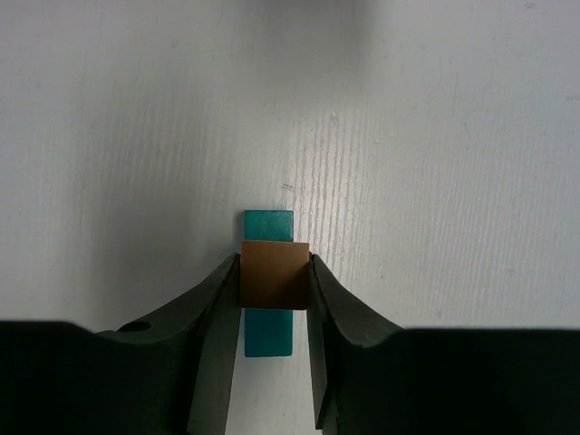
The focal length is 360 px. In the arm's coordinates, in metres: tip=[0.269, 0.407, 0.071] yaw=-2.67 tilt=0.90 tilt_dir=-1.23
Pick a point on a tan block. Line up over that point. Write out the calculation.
Tan block: pixel (275, 266)
Spot straight below the gripper: (275, 262)
Gap right in the picture ≈ -0.002 m
Gap up in the picture ≈ 0.000 m
Picture right, in the arm's axes = (cos(yaw), sin(yaw)) = (cos(-2.67), sin(-2.67)) = (-0.891, -0.454)
Picture up, in the arm's axes = (-sin(yaw), cos(yaw)) = (0.454, -0.891)
Move = gap right · picture right + gap up · picture up = -0.002 · (-0.891, -0.454) + 0.000 · (0.454, -0.891) = (0.002, 0.001) m
New position = tip + move = (0.269, 0.407) + (0.002, 0.001) = (0.271, 0.408) m
Distance to move = √(0.002² + 0.001²) = 0.002 m
Lined up already (within 0.02 m)? 0.002 < 0.02, so yes
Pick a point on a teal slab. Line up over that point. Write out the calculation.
Teal slab: pixel (268, 326)
Spot straight below the gripper: (275, 262)
Gap right in the picture ≈ 0.001 m
Gap up in the picture ≈ -0.036 m
Picture right, in the arm's axes = (cos(yaw), sin(yaw)) = (cos(-2.67), sin(-2.67)) = (-0.891, -0.454)
Picture up, in the arm's axes = (-sin(yaw), cos(yaw)) = (0.454, -0.891)
Move = gap right · picture right + gap up · picture up = 0.001 · (-0.891, -0.454) + (-0.036) · (0.454, -0.891) = (-0.017, 0.032) m
New position = tip + move = (0.269, 0.407) + (-0.017, 0.032) = (0.252, 0.439) m
Distance to move = √((-0.017)² + 0.032²) = 0.036 m
Lined up already (within 0.02 m)? 0.036 ≥ 0.02, so no
